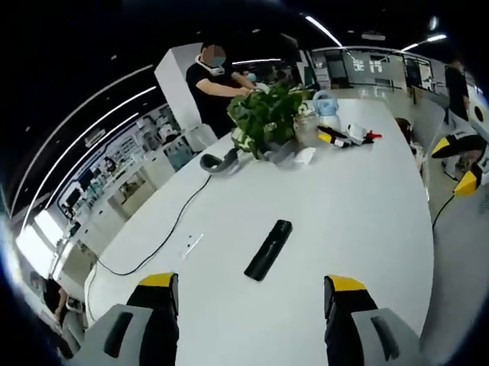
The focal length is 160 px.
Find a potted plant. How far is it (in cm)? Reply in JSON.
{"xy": [265, 114], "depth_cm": 52.1}
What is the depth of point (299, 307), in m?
0.218
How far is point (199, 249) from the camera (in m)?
0.400
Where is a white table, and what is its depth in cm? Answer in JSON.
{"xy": [359, 198], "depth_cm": 33.7}
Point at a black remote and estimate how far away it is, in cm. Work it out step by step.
Position in the image: (268, 249)
Opposite edges: (261, 244), (278, 255)
Size in pixels = √((278 - 261)² + (255 - 244)²) = 20 px
Physical size ≈ 4.1 cm
Distance = focal length × physical size / size in pixels = 160 × 4.1 / 20 = 32.8 cm
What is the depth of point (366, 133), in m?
0.467
